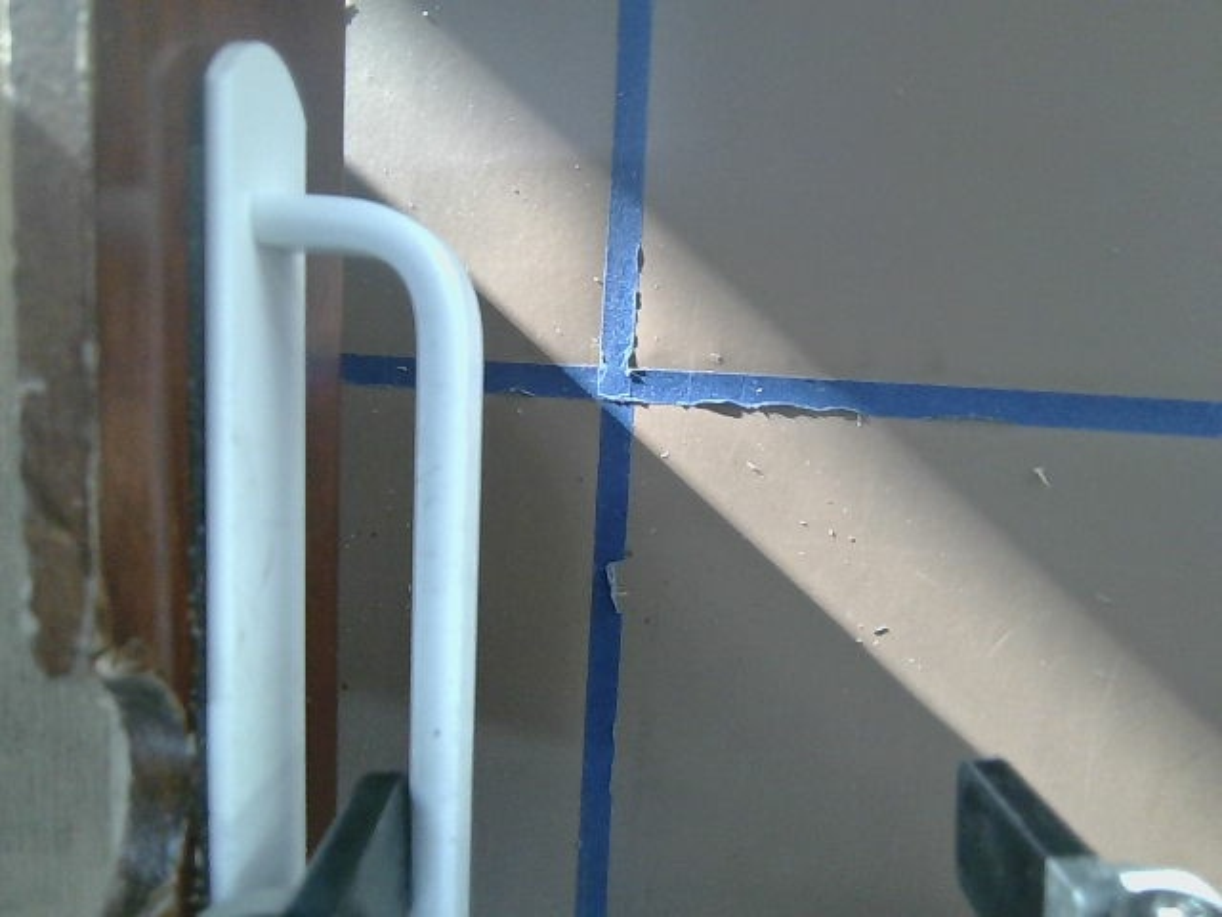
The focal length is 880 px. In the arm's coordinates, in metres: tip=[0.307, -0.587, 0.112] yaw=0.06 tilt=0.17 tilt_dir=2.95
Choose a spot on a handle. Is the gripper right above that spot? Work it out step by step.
Handle: at (264, 220)
Where the gripper would land: (717, 633)
Error right in the image ≈ -0.053 m
Error up in the image ≈ 0.094 m
Image right, in the arm's axes = (cos(yaw), sin(yaw)) = (cos(0.06), sin(0.06)) = (0.998, 0.060)
Image up, in the arm's axes = (-sin(yaw), cos(yaw)) = (-0.060, 0.998)
Move = error right * image right + error up * image up = -0.053 * (0.998, 0.060) + 0.094 * (-0.060, 0.998) = (-0.059, 0.091) m
Goal = tip + move = (0.307, -0.587) + (-0.059, 0.091) = (0.248, -0.496) m
Length of the move = sqrt((-0.059)^2 + 0.091^2) = 0.108 m
Lined up (within 0.02 m)? 0.108 >= 0.02, so no
